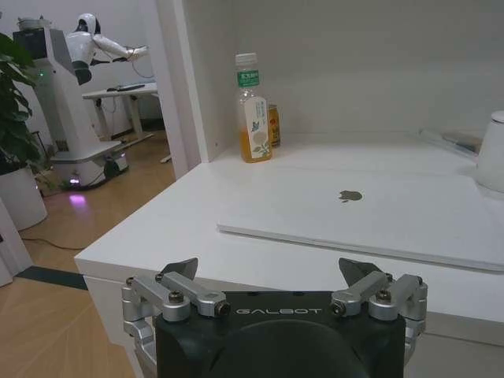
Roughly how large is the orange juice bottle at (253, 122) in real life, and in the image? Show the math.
Real size ≈ 20.0 cm
Opposite edges: (247, 54), (257, 161)
Size in the image = sqrt((257 - 247)^2 + (161 - 54)^2) = 107 px
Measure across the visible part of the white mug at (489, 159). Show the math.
Real size ≈ 8.7 cm
Opposite edges: (489, 124), (489, 188)
Size in the image = 188 - 124 = 64 px
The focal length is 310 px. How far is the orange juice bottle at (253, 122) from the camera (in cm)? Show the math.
Distance = focal length * real size / size in the image = 310 * 20.0 / 107 = 57.9 cm
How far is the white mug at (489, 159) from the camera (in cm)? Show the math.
Distance = focal length * real size / size in the image = 310 * 8.7 / 64 = 42.1 cm
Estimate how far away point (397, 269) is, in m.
0.294
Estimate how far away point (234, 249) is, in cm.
35.6
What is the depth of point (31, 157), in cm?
213.3
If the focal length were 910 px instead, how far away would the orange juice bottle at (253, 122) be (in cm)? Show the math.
Distance = focal length * real size / size in the image = 910 * 20.0 / 107 = 170.1 cm
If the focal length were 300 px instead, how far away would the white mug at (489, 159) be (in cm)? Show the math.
Distance = focal length * real size / size in the image = 300 * 8.7 / 64 = 40.8 cm
